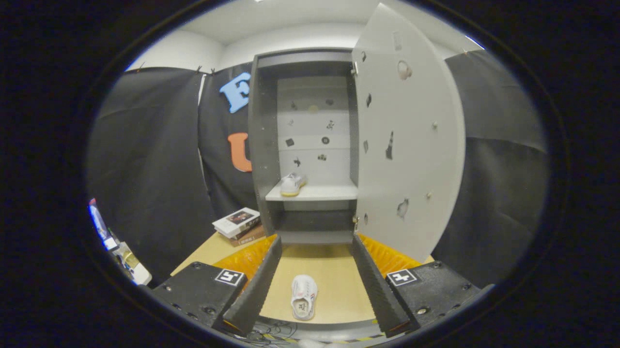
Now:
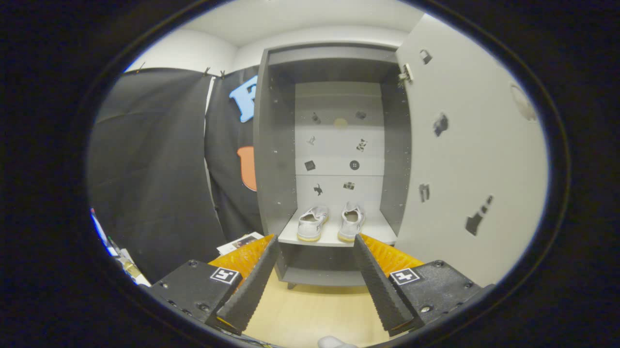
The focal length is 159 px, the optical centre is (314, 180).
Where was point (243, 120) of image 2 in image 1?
[232, 111]
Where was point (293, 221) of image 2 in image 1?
[277, 186]
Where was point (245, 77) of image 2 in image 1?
[233, 74]
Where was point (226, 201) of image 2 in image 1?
[219, 183]
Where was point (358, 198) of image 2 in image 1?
[329, 167]
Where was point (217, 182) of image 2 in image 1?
[210, 167]
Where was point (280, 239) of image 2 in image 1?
[267, 197]
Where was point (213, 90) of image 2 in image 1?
[204, 85]
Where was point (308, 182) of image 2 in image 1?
[289, 156]
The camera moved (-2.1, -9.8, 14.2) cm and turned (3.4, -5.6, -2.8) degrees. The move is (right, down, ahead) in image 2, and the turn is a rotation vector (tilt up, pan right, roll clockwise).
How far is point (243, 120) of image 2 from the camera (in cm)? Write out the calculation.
Same point in image 1: (232, 111)
Lens distortion: too large to triangulate
Estimated depth ≈ 77.8 cm
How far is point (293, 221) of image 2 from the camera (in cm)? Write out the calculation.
Same point in image 1: (277, 186)
Lens distortion: too large to triangulate
Estimated depth ≈ 54.1 cm
